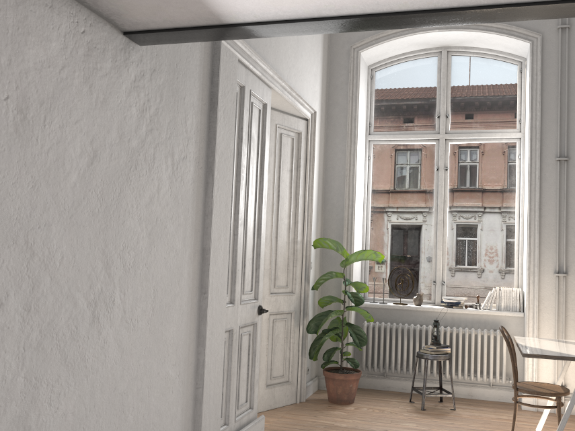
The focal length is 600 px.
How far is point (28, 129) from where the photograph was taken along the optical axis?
231 centimetres

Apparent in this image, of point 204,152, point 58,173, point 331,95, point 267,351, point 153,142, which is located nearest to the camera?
point 58,173

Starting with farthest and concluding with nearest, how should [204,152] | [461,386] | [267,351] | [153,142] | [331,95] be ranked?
1. [331,95]
2. [461,386]
3. [267,351]
4. [204,152]
5. [153,142]

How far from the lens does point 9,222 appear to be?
222cm

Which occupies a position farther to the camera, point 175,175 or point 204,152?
point 204,152

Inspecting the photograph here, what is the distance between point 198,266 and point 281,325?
219 cm

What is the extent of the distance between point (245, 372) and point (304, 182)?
2.12 meters

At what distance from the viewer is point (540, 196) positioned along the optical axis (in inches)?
235

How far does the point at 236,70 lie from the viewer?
4.22m

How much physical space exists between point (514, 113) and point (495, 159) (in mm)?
550

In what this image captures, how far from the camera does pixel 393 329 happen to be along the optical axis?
6385 mm

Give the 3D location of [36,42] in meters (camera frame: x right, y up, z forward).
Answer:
(-0.97, 0.67, 2.34)

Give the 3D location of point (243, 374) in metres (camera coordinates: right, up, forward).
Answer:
(-0.34, -1.22, 4.56)

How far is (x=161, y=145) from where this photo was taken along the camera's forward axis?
10.7 ft

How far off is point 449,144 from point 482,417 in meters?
3.00

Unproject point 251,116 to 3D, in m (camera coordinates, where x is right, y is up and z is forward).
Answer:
(-0.27, 0.76, 4.61)

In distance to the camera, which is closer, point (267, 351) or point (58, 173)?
point (58, 173)

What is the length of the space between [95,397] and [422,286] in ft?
15.3

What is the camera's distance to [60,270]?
2.50 meters

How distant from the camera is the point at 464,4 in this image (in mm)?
2378

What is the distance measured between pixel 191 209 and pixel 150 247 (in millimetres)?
503

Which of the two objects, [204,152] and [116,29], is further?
[204,152]

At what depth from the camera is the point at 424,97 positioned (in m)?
6.90
